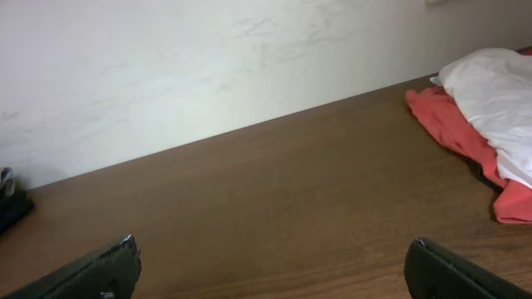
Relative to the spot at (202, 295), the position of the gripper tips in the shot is higher.
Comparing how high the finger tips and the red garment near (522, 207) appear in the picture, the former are lower.
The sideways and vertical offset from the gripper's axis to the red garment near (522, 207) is 23.6 centimetres to the right and 9.3 centimetres down.
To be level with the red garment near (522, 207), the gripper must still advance 14.9 centimetres.
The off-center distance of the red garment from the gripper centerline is 23.6 centimetres to the right.
